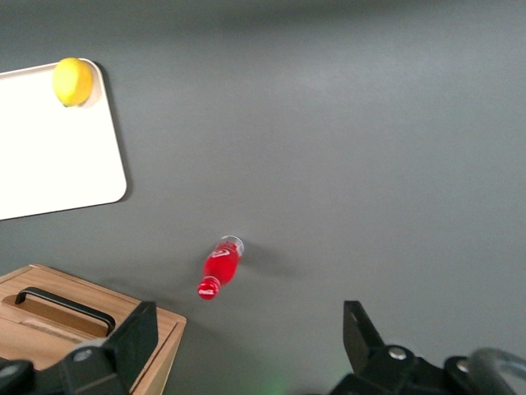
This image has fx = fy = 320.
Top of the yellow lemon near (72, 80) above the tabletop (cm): 4.3
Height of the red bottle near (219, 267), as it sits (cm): 16.9
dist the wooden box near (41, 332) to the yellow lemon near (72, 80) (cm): 42.0
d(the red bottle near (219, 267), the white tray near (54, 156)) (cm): 40.1
